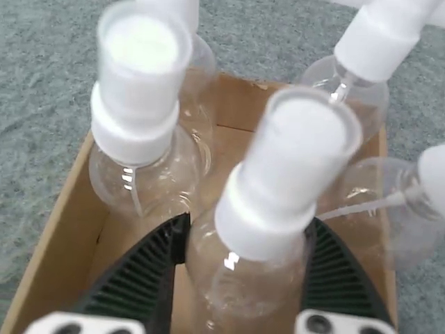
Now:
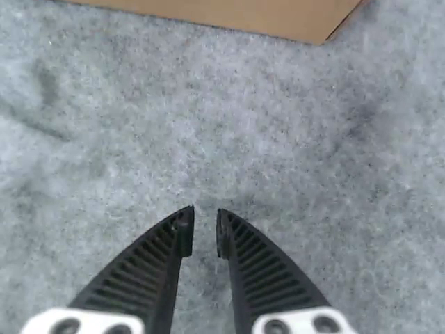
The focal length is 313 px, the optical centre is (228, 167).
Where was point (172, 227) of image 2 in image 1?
on the gripper
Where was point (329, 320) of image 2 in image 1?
on the gripper
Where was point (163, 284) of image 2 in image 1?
on the gripper
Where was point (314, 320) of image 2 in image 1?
on the gripper
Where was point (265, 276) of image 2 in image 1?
on the gripper
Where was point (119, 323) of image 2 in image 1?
on the gripper
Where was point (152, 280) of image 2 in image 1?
on the gripper
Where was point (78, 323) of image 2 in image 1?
on the gripper
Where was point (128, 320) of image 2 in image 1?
on the gripper
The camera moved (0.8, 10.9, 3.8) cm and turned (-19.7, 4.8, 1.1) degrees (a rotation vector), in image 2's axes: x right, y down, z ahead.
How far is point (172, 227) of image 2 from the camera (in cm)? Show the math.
Same point in image 1: it moves with the camera, so can't triangulate
Depth by eye: about 11.5 cm
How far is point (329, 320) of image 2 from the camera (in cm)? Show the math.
Same point in image 1: it moves with the camera, so can't triangulate
Depth by eye: about 7.7 cm
